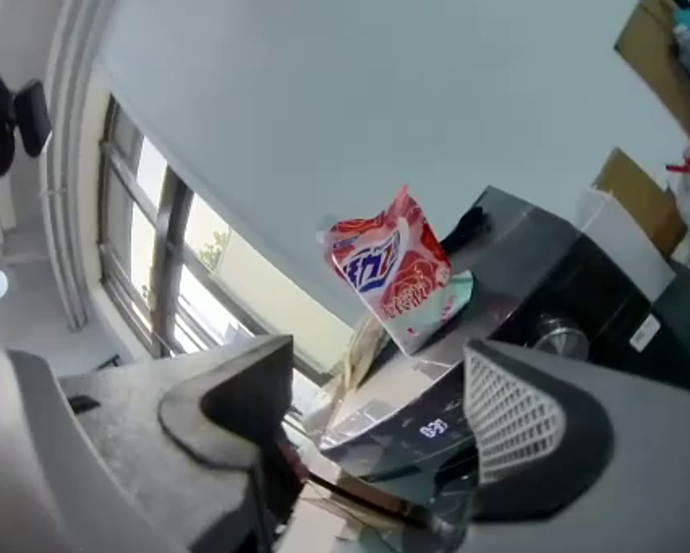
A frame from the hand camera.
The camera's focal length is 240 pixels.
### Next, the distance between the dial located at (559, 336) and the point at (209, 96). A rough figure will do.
~1649 mm

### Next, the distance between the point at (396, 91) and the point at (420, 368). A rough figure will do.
~936 mm

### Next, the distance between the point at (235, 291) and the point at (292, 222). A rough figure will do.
~1206 mm

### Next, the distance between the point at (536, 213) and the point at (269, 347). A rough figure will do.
~334 mm

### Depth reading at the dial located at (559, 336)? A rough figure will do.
About 187 mm.

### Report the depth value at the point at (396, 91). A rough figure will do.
Depth: 753 mm.

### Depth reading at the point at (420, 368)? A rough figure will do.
Maybe 333 mm.

